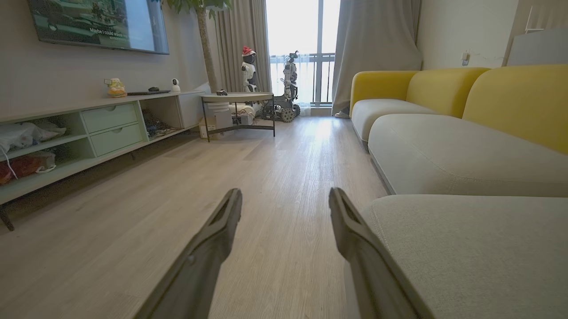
Depth reading at the spot at (264,255), in m? -> 0.80 meters
Depth reading at the spot at (260,291), in m? -> 0.66 meters
Depth reading at the spot at (236,68), in m? -> 3.47 meters
Depth reading at the spot at (516,289), in m? -> 0.25 meters
Depth reading at the spot at (394,52), in m? -> 2.92 meters
